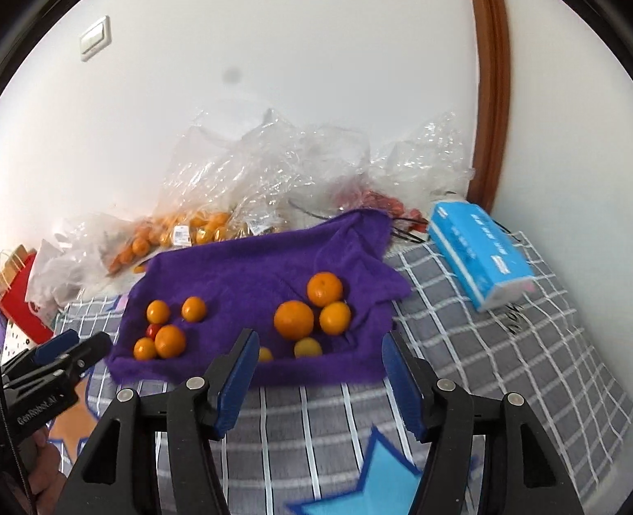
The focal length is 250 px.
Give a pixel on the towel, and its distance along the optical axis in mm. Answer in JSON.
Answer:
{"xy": [243, 270], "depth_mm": 362}

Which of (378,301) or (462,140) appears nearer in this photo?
(378,301)

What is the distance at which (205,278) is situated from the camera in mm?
358

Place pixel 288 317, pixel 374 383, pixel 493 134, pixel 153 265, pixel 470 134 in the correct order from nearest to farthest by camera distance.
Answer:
pixel 374 383 → pixel 288 317 → pixel 153 265 → pixel 493 134 → pixel 470 134

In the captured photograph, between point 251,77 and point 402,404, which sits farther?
point 251,77

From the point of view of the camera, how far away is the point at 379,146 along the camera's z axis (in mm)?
450

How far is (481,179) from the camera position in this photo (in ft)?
1.556

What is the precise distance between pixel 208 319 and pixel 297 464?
20.9 cm

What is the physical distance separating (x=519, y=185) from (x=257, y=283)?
54.1 cm

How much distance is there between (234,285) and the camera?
341 millimetres

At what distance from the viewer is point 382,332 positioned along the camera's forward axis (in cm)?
23.0

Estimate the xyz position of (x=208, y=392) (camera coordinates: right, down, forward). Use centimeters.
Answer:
(-3.5, 4.2, 6.6)

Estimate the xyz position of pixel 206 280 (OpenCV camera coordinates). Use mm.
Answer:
(-166, 34, 355)

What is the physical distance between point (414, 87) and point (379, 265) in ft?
1.209

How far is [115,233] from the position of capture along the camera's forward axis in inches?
14.57

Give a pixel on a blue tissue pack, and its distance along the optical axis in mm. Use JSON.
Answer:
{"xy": [480, 254], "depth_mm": 250}

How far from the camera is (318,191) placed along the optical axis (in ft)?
1.172

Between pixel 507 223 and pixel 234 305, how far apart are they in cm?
57.3

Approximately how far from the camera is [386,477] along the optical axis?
14.7 cm
